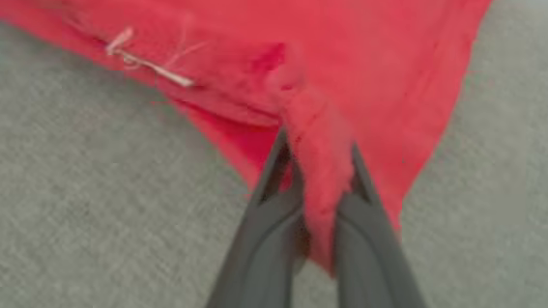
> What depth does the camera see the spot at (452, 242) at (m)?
approx. 0.197 metres
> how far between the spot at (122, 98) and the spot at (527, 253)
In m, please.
approx. 0.183 metres
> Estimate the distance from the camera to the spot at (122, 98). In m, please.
approx. 0.196 metres
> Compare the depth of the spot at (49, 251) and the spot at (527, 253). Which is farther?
the spot at (527, 253)
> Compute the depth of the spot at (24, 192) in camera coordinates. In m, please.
approx. 0.175 metres
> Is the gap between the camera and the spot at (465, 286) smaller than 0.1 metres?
no
